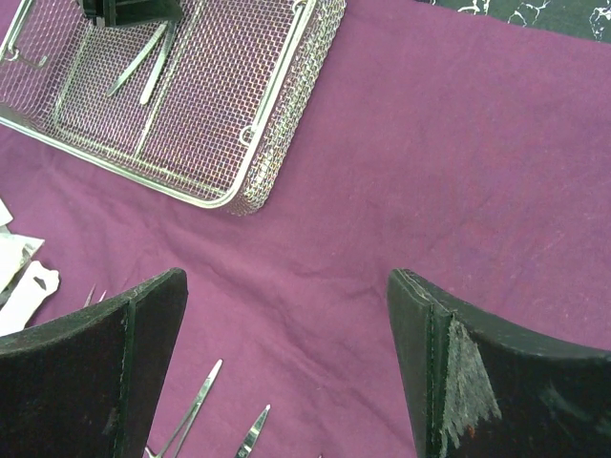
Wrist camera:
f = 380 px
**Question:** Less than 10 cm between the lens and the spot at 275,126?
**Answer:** No

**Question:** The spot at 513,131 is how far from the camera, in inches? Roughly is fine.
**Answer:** 11 in

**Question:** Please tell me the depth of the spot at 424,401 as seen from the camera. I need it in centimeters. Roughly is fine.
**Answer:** 11 cm

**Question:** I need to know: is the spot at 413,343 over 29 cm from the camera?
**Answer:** No

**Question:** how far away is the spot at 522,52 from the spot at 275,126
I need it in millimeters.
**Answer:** 204 mm

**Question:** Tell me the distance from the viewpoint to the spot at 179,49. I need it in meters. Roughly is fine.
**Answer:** 0.41 m

